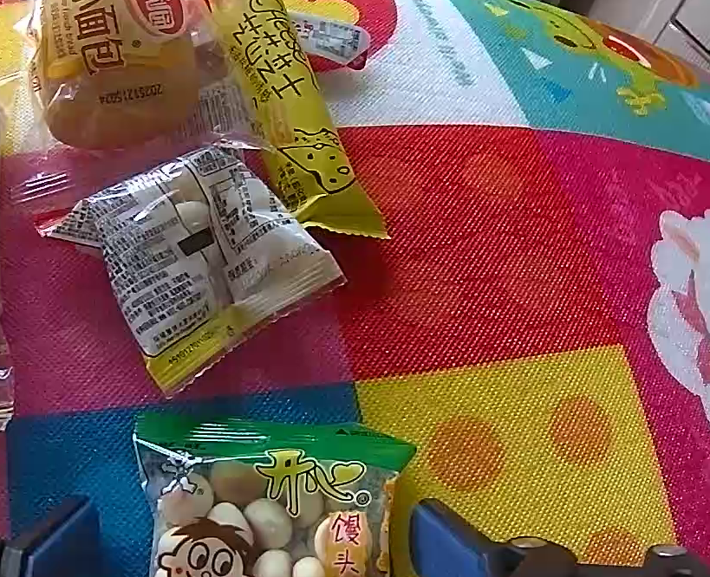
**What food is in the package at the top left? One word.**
Bread

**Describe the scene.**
Several packaged snacks lie on a brightly coloured patchwork surface with cartoon pictures and dots. A green-topped bag of small round snacks sits between the dark gripper fingers at the bottom. Further back are a small white and clear packet, a yellow packet and a wrapped bread roll.

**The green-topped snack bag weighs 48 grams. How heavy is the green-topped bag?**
48 grams

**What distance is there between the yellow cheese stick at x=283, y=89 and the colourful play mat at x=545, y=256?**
Between the yellow cheese stick at x=283, y=89 and the colourful play mat at x=545, y=256, the distance is 4.3in.

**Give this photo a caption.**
A gripper reaches toward wrapped snacks on a colourful patchwork surface.

